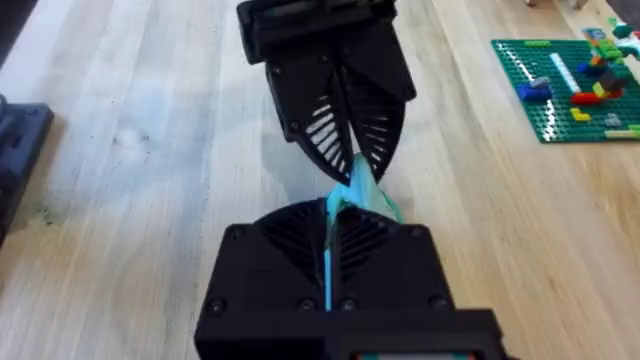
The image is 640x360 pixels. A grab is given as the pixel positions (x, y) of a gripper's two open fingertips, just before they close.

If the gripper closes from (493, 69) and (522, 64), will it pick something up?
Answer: No

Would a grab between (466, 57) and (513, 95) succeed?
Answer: No

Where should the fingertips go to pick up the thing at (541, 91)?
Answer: [[518, 73], [546, 113]]

